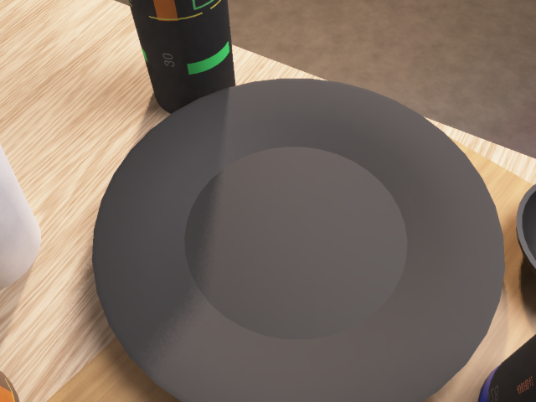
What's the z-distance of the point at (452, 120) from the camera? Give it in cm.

150.3cm

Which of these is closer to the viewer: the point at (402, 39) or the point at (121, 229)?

The point at (121, 229)

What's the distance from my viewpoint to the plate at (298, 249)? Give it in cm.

29.5cm

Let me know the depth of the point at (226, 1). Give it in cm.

31.7cm

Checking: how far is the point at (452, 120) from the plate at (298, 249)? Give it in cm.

134.3cm

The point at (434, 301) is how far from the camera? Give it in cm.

26.8cm

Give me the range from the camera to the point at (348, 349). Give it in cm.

25.8cm

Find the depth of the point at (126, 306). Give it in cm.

26.4cm

